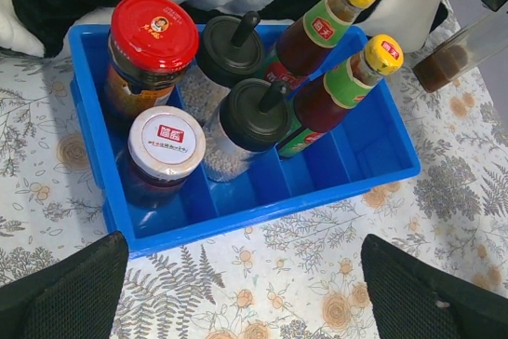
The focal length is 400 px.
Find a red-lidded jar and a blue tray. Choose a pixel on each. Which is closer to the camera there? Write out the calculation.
Red-lidded jar: pixel (152, 45), depth ≈ 29.2 cm
Blue tray: pixel (360, 158), depth ≈ 52.9 cm
Compare the depths: 29.2 < 52.9
Answer: red-lidded jar
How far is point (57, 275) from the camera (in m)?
0.100
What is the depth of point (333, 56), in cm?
52.9
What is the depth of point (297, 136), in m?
0.420
